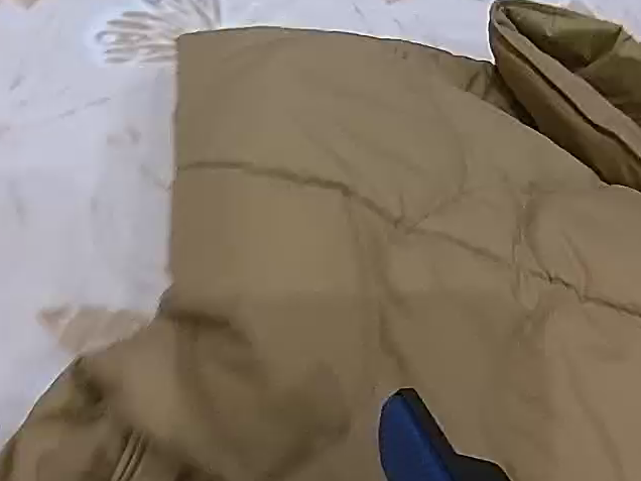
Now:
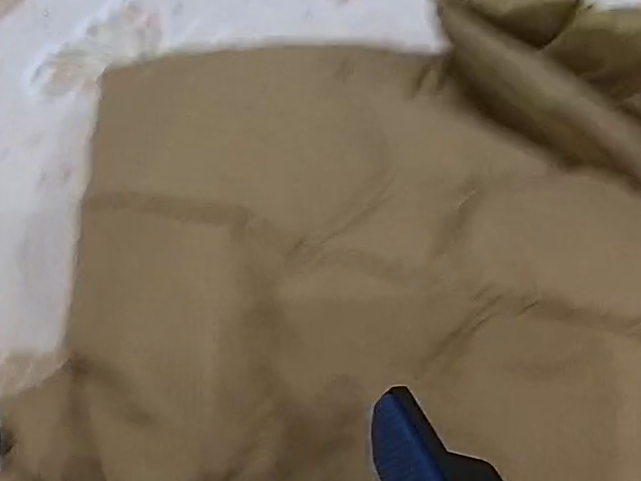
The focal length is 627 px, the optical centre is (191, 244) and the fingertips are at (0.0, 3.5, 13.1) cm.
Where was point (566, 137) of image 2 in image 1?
[604, 154]
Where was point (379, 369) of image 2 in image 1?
[472, 339]
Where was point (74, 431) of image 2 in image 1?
[181, 380]
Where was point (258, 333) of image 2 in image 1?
[370, 297]
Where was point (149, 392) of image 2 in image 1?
[266, 345]
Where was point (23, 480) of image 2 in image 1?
[115, 431]
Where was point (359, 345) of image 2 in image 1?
[455, 316]
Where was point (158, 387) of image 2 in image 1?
[275, 341]
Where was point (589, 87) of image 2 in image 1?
[618, 111]
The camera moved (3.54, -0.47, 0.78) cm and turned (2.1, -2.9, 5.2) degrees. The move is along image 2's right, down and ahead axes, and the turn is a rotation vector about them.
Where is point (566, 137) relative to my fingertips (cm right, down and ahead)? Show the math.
Same point in image 1: (604, 154)
Lens distortion: too large to triangulate
Estimated depth ≈ 19.6 cm
Right of the camera ≈ 13.6 cm
Down from the camera ≈ -3.9 cm
Offset = (right, down, depth) - fingertips = (13.6, -3.9, 19.6) - (0.0, 3.5, 13.1) = (13.6, -7.4, 6.5) cm
Is that point where the fingertips would close? no
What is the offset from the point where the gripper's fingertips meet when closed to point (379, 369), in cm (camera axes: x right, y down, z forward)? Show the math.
Same point in image 1: (472, 339)
Lens distortion: too large to triangulate
Estimated depth ≈ 15.6 cm
Right of the camera ≈ 4.9 cm
Down from the camera ≈ 3.3 cm
Offset = (right, down, depth) - fingertips = (4.9, 3.3, 15.6) - (0.0, 3.5, 13.1) = (4.9, -0.2, 2.5) cm
Is that point where the fingertips would close? no
